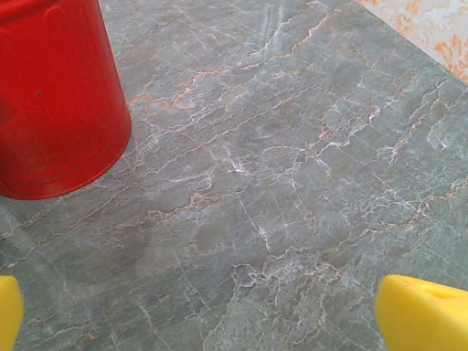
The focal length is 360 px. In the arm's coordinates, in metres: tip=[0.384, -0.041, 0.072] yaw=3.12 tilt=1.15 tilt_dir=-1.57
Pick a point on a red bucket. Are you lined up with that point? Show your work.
Red bucket: pixel (11, 69)
Going straight down, the gripper lands at: (204, 344)
Error right in the image: about -0.065 m
Error up in the image: about 0.070 m
Image right, in the arm's axes = (cos(yaw), sin(yaw)) = (cos(3.12), sin(3.12)) = (-1.000, 0.022)
Image up, in the arm's axes = (-sin(yaw), cos(yaw)) = (-0.022, -1.000)
Move = error right * image right + error up * image up = -0.065 * (-1.000, 0.022) + 0.070 * (-0.022, -1.000) = (0.063, -0.071) m
Target = tip + move = (0.384, -0.041) + (0.063, -0.071) = (0.447, -0.112) m
Distance to move = sqrt(0.063^2 + (-0.071)^2) = 0.095 m
Lined up (within 0.02 m)? 0.095 >= 0.02, so no
